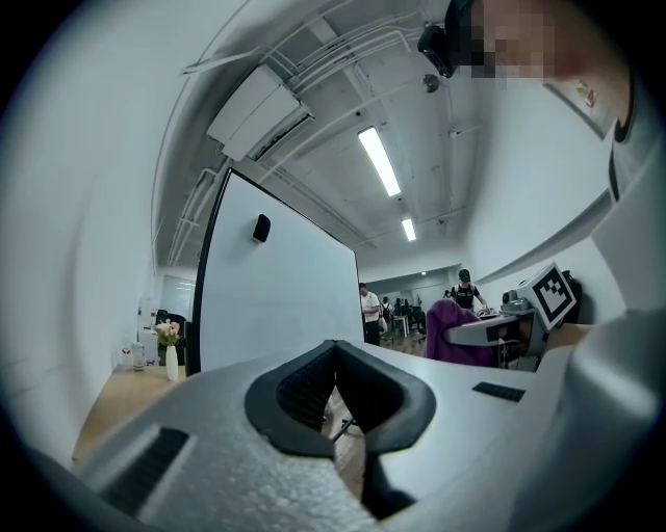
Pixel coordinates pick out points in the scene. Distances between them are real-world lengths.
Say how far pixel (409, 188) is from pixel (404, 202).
~1.6 feet
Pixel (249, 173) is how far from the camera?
~7.3 feet
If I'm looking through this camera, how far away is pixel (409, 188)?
~9.1 feet
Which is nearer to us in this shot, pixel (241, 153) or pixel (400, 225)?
pixel (241, 153)
